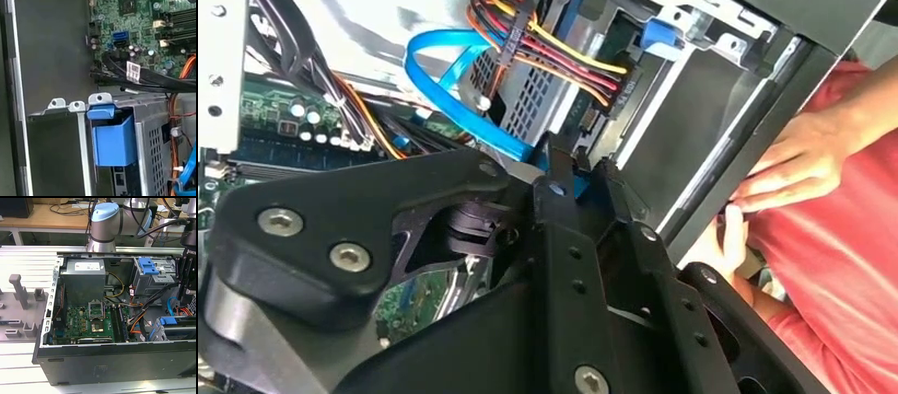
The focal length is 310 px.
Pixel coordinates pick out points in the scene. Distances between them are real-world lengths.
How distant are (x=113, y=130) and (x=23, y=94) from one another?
0.070 meters

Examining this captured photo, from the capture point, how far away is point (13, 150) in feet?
0.722

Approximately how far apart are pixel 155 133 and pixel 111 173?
0.166 feet

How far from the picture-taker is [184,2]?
1.024 feet

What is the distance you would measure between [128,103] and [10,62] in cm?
8.8

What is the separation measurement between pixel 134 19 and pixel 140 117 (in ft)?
0.530

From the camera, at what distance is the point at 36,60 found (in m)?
0.245

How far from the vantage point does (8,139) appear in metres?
0.219

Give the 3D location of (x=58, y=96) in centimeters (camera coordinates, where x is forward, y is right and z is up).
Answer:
(27.6, -3.4, 0.1)

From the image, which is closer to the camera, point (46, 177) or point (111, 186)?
point (111, 186)

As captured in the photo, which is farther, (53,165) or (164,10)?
(164,10)

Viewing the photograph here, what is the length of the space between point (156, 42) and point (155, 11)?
0.033 metres

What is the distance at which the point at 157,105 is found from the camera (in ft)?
0.816

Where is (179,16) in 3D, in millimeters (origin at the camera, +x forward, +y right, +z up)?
(310, 83, 84)

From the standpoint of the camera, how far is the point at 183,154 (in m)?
0.282

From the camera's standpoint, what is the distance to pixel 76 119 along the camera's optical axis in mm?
327

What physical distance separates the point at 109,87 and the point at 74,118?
65 millimetres

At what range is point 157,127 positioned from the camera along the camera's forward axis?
0.237 metres

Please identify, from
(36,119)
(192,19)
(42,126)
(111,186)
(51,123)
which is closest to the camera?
(111,186)

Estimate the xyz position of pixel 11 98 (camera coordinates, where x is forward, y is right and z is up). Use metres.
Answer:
(0.222, -0.060, 0.000)

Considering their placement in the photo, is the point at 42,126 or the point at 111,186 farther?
the point at 42,126

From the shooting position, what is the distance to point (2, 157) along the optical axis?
0.222 metres

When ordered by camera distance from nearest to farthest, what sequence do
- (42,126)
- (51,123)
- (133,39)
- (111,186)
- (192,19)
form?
1. (111,186)
2. (42,126)
3. (51,123)
4. (192,19)
5. (133,39)
